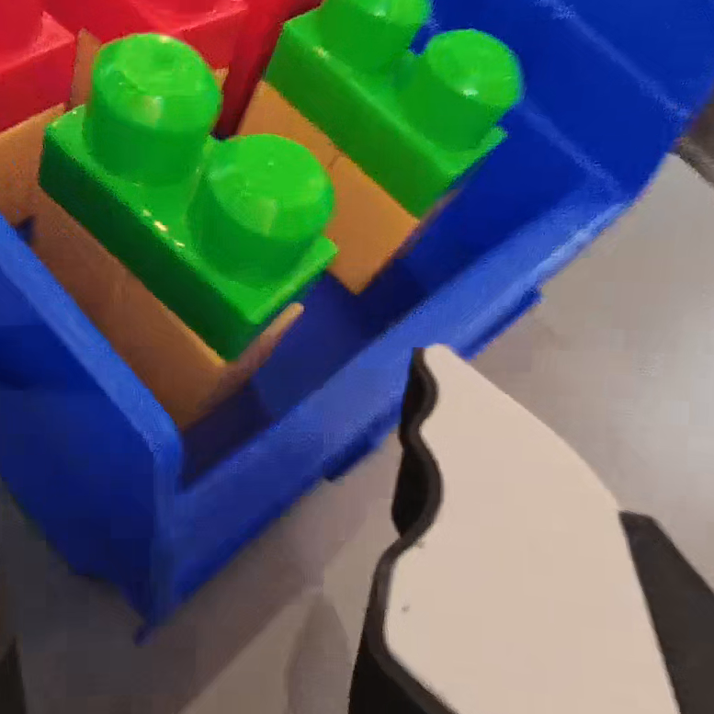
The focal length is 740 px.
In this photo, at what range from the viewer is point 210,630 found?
17.2 centimetres

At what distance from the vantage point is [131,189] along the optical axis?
0.501ft

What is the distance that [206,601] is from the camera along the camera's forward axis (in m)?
0.175

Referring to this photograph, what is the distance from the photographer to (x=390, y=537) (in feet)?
0.691

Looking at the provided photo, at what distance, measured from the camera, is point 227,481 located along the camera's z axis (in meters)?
0.136

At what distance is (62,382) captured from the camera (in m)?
0.091

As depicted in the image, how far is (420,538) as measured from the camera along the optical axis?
8.6 centimetres

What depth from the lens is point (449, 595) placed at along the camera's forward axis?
79 mm

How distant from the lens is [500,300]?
0.201m
